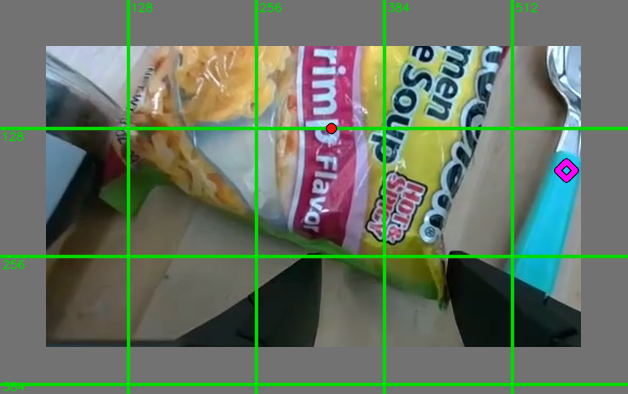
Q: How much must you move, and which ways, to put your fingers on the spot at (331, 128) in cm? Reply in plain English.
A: You'd move 1.6 cm left, 4.3 cm up and 0.2 cm back.
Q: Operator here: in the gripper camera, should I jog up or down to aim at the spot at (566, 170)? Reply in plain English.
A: Up from the camera's view.
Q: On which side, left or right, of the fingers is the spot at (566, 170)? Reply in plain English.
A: Right, that's it.
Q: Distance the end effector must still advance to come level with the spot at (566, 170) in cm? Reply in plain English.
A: Around 2.3 cm forward.
